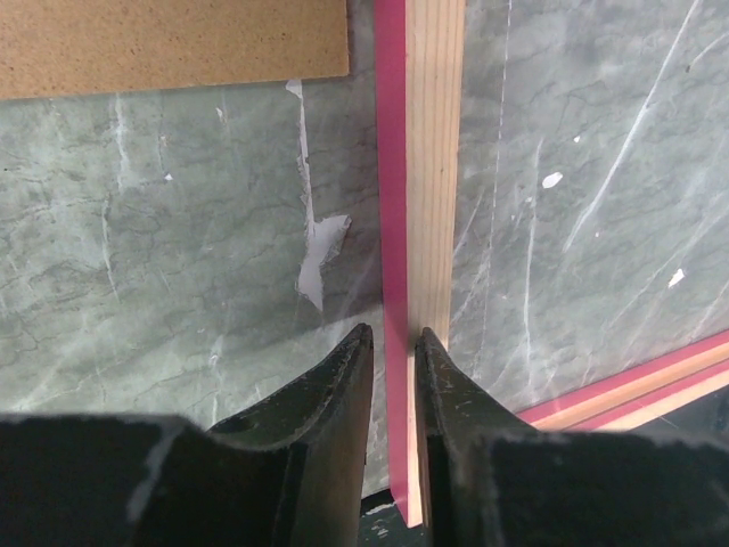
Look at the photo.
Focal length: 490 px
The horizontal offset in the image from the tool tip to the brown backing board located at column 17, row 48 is 67mm left.
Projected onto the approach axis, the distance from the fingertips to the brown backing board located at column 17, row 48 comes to 8mm.
